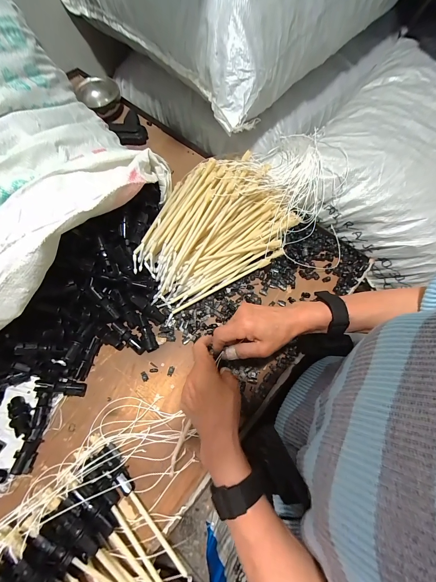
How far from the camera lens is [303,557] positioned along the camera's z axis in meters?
0.23

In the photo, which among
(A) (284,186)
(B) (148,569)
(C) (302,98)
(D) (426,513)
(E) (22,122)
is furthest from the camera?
(C) (302,98)

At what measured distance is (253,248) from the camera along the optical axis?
18.06 inches

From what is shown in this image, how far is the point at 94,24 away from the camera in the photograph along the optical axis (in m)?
0.60

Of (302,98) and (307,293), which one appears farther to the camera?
(302,98)

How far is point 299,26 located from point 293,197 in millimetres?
266

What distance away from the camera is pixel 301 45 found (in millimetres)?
448

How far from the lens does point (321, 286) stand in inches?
18.33

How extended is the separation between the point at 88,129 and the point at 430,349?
0.55 m

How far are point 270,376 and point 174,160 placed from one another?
0.53 meters

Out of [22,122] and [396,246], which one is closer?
[22,122]

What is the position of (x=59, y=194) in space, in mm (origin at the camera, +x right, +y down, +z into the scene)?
(-213, -129, 337)

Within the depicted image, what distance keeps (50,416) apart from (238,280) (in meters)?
0.37

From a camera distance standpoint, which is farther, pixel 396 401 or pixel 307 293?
pixel 307 293

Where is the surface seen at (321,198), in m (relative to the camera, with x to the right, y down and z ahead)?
(0.203, -0.182, 0.492)

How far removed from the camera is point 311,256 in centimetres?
48.3

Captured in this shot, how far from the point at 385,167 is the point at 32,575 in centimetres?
73.3

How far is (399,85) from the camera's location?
0.60 metres

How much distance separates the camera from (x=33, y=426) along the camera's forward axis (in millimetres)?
355

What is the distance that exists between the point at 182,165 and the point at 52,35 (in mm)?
549

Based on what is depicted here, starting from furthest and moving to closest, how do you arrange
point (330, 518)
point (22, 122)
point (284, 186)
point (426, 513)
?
point (284, 186) > point (22, 122) > point (330, 518) > point (426, 513)

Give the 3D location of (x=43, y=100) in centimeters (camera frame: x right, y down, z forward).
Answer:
(-27.2, -29.7, 39.1)

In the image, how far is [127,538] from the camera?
0.31 meters
